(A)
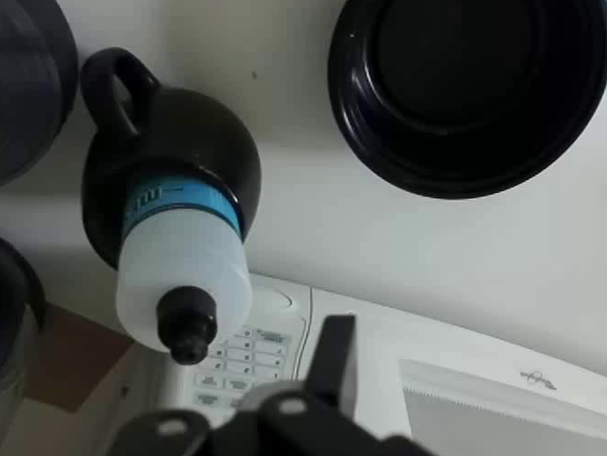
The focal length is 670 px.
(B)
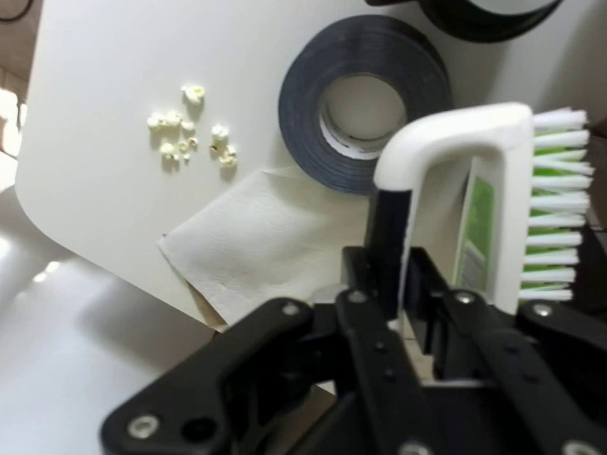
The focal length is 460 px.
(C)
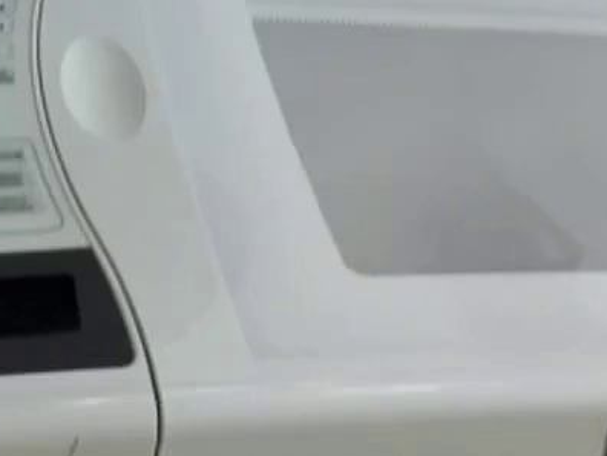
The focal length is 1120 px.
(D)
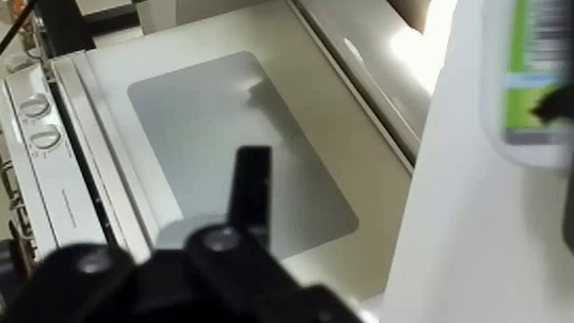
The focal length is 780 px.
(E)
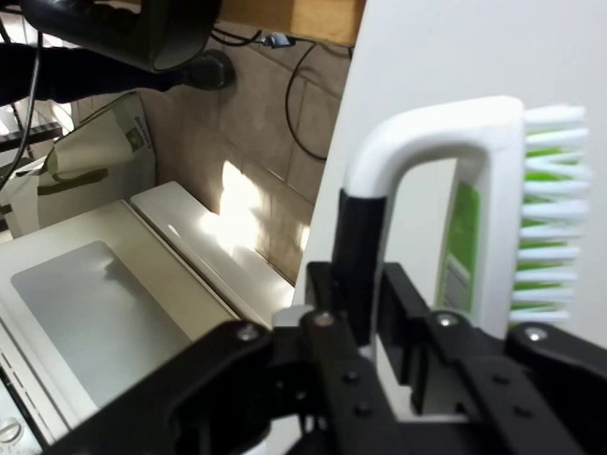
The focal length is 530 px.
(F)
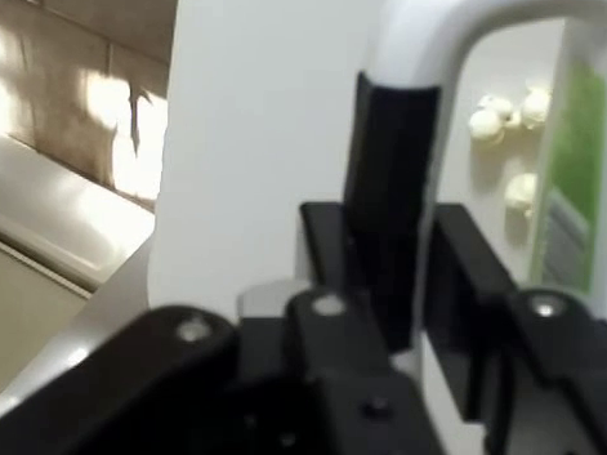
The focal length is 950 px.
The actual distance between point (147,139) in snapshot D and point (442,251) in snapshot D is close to 120.8 cm.
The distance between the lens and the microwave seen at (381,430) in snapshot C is 34.1 cm.
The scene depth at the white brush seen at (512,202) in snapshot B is 14.7 cm.
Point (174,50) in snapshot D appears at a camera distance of 169.1 cm.
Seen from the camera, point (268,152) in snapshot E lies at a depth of 150.1 cm.
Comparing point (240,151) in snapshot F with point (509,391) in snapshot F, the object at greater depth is point (240,151) in snapshot F.
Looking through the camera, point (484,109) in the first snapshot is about 47.3 cm away.
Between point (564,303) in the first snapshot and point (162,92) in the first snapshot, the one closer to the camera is point (162,92) in the first snapshot.
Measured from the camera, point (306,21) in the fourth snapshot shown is 178.2 cm away.
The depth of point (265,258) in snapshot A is 55.0 cm.
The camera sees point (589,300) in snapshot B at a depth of 27.0 cm.
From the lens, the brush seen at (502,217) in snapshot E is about 14.7 cm away.
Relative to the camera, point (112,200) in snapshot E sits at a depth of 190.7 cm.
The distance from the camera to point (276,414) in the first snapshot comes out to 11.2 cm.
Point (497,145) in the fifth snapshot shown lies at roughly 14.3 cm from the camera.
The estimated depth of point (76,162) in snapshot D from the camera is 148.6 cm.
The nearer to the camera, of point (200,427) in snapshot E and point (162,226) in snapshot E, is point (200,427) in snapshot E.
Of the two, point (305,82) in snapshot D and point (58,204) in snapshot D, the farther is point (305,82) in snapshot D.
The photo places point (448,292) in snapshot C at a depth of 37.7 cm.
